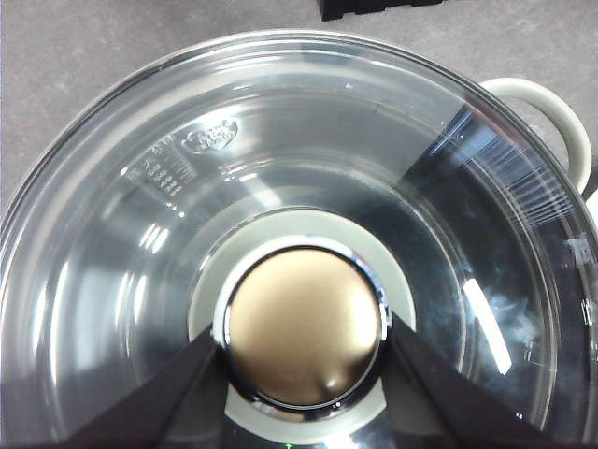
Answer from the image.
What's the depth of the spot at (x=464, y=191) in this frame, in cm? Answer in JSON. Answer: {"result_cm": 20.2}
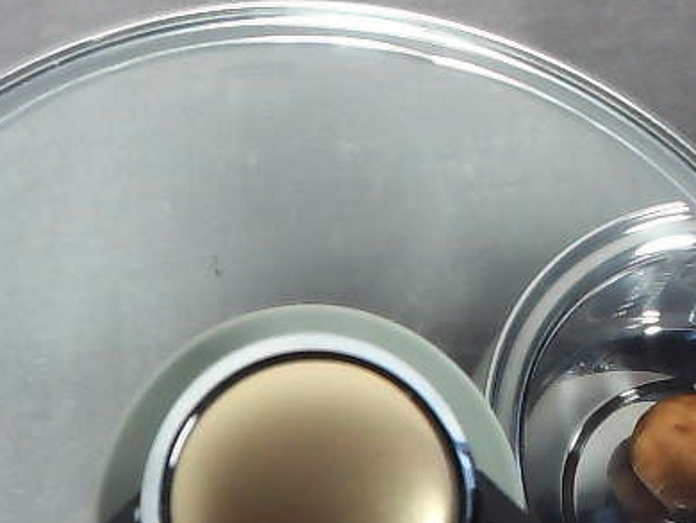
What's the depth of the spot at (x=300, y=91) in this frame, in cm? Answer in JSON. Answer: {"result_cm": 58.5}
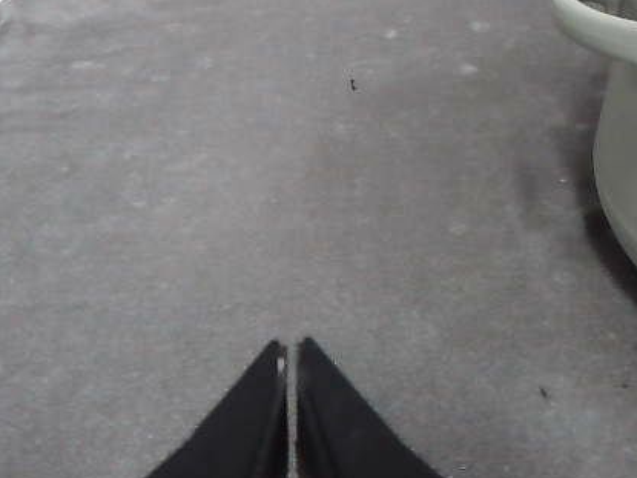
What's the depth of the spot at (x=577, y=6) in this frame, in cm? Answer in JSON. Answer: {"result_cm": 21.4}
